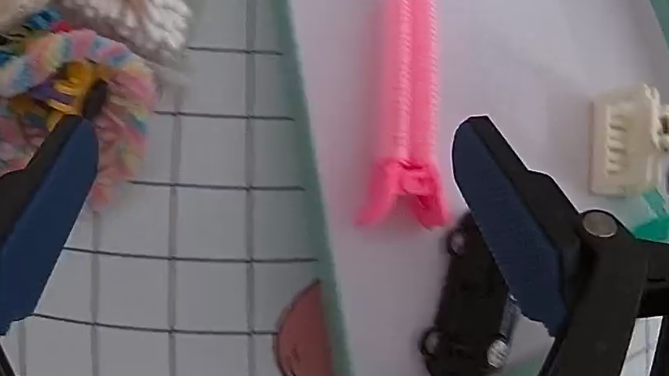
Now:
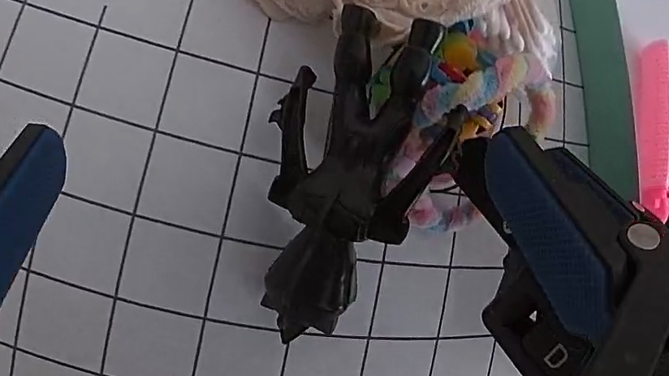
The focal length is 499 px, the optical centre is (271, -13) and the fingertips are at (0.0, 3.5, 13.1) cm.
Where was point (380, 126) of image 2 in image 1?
out of view
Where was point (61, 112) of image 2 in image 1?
out of view
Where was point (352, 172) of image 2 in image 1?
out of view
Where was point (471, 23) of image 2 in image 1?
[46, 16]
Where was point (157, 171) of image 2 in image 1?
out of view
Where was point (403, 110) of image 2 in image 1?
out of view
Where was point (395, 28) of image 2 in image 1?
out of view
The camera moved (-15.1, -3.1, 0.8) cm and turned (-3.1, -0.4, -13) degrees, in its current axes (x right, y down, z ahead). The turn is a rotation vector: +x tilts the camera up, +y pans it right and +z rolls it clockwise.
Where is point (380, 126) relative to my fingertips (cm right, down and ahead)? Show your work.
Match in image 1: out of view, so can't triangulate
Estimated depth ≈ 13.7 cm
Right of the camera ≈ 3.1 cm
Down from the camera ≈ 4.0 cm
From the fingertips = (right, down, depth) - fingertips = (3.1, 4.0, 13.7) - (0.0, 3.5, 13.1) = (3.1, 0.5, 0.6) cm
Would the fingertips close on that exact spot? maybe
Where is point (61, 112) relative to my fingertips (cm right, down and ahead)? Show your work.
Match in image 1: out of view, so can't triangulate
Estimated depth ≈ 15.0 cm
Right of the camera ≈ -6.9 cm
Down from the camera ≈ 4.1 cm
From the fingertips = (right, down, depth) - fingertips = (-6.9, 4.1, 15.0) - (0.0, 3.5, 13.1) = (-6.9, 0.6, 1.9) cm
Would the fingertips close on that exact spot? no
